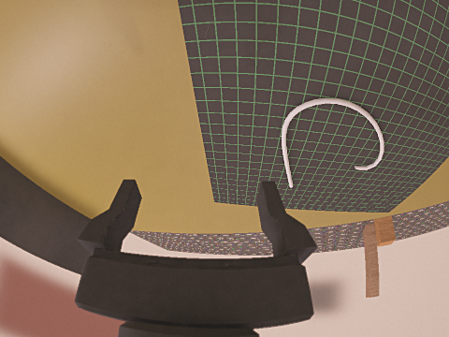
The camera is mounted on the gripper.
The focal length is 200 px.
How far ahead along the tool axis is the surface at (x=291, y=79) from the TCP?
7.4 cm.
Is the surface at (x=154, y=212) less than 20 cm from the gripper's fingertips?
No.
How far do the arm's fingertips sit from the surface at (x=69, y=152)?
30.7 cm.
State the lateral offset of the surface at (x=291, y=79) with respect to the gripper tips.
7.3 cm right.
